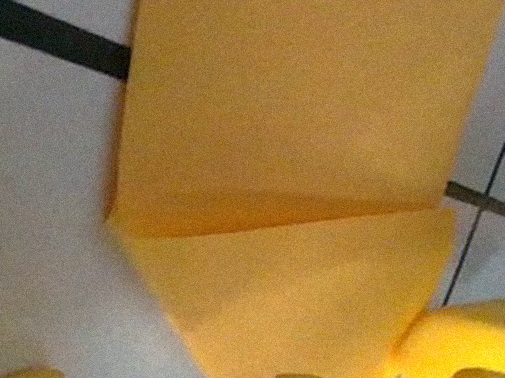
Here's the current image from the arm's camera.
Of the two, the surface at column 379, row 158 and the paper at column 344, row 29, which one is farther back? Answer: surface at column 379, row 158
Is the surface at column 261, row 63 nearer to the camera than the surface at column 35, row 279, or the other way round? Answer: surface at column 35, row 279
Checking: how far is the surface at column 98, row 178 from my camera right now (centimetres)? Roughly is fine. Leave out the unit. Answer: 9
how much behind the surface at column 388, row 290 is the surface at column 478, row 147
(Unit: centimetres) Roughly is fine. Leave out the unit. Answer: 3
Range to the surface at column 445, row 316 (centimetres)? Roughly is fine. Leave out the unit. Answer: 17
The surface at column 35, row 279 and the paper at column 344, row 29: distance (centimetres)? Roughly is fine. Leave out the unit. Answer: 7
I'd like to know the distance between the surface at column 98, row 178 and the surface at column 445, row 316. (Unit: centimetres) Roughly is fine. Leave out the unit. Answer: 10
